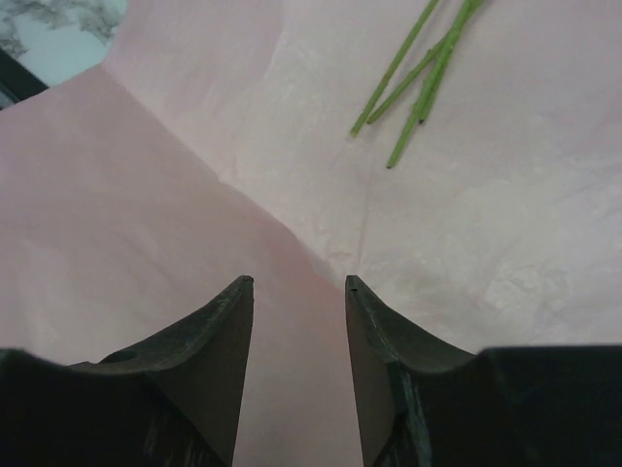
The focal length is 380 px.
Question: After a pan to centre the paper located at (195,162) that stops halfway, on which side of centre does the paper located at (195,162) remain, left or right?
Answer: Left

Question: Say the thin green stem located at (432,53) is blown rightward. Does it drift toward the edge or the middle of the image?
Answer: The edge

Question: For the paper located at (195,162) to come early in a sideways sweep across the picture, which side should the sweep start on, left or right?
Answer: Left

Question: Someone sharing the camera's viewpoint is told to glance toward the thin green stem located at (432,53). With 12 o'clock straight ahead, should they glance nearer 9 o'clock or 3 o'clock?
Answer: 3 o'clock

